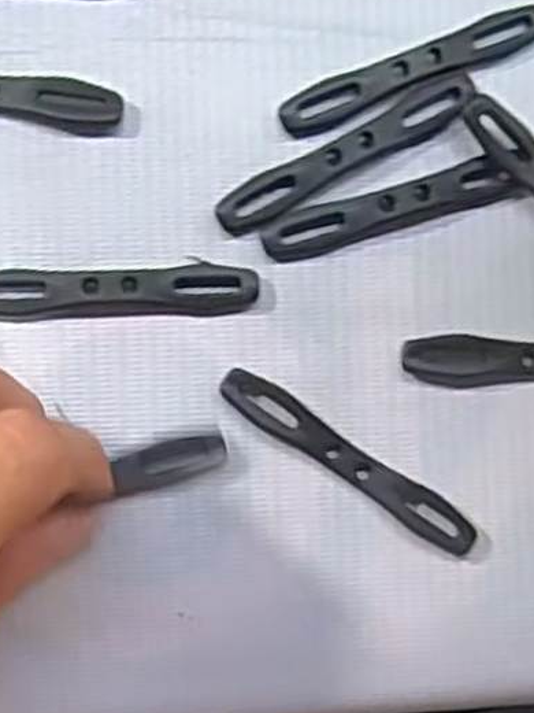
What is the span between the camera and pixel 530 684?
0.234 m

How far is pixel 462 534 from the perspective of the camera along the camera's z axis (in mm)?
234

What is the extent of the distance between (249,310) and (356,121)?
0.167 feet

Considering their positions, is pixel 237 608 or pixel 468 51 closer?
pixel 237 608

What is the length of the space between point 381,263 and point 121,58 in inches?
3.10

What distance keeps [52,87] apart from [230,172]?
1.81 inches

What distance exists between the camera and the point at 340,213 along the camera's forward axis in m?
0.243

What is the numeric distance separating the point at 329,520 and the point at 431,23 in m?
0.122

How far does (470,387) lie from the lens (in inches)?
9.60

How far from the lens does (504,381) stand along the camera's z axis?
247 mm

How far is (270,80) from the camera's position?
249 mm

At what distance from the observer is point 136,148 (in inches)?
9.45

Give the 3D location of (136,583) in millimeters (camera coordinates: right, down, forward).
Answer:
(-30, 53, 220)

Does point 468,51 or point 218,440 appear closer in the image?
point 218,440

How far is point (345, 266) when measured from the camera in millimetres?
244

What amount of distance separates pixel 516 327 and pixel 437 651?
0.080m

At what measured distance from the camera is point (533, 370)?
246mm

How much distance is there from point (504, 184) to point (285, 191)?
5.3 cm

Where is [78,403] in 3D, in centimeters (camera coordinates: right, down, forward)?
(-4.4, 1.1, 22.6)

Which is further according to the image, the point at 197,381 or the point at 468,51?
the point at 468,51

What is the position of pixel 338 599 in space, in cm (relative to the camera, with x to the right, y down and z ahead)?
(1.7, 5.8, 22.8)
